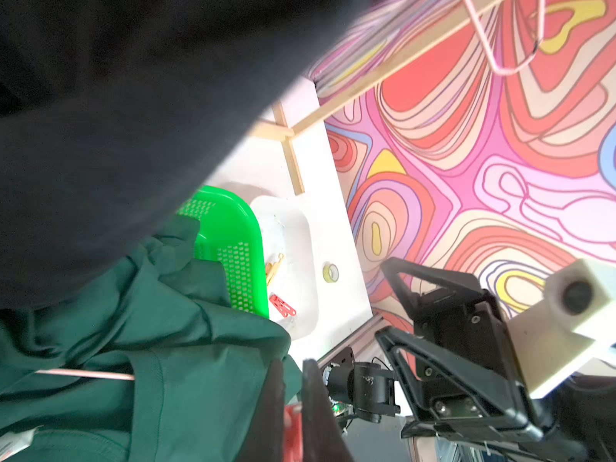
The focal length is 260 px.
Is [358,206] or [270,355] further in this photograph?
[358,206]

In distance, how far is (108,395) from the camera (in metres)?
0.211

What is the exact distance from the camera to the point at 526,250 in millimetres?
601

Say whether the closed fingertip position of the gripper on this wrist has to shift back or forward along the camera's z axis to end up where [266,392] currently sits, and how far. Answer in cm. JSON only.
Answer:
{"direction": "back", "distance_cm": 2.1}

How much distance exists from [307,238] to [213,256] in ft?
0.657

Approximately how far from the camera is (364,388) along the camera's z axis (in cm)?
47.5

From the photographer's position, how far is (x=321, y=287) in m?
0.632

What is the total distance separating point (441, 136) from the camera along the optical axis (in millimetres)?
685

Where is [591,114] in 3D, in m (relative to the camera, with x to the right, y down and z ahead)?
(0.529, -0.206, 0.525)

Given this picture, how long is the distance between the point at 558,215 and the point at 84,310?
780mm

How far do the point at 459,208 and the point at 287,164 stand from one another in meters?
0.437

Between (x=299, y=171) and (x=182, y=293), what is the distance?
16.13 inches

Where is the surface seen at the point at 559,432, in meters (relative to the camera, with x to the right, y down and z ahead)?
(0.186, 0.141, 0.210)

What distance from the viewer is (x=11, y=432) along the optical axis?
16.3cm

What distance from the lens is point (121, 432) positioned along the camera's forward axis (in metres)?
0.208

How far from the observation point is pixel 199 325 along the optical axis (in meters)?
0.295

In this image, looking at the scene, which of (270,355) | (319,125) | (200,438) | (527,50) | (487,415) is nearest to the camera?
(487,415)

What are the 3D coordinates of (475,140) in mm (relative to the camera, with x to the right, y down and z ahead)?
(391, -200, 640)

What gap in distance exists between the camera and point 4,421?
157 mm

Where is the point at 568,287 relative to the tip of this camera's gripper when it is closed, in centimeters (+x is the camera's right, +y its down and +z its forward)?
(16.3, -1.8, 7.3)

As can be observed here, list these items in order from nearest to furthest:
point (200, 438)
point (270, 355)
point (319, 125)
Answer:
point (200, 438)
point (270, 355)
point (319, 125)

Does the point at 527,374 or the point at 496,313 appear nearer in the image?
the point at 527,374

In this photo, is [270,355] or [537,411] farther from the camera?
[270,355]

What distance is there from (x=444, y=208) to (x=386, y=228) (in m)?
0.161

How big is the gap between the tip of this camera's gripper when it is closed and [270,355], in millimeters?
255

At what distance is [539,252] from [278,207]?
1.838ft

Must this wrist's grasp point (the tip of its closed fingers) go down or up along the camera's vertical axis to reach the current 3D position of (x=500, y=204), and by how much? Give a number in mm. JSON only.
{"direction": "up", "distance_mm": 106}
